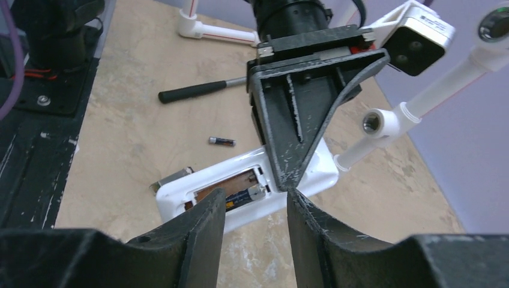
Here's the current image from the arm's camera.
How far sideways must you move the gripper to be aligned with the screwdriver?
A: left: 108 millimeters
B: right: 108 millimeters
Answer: A: left: 108 millimeters
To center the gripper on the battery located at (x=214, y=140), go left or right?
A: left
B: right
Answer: A: left
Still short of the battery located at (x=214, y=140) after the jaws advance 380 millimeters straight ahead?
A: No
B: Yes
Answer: A: No
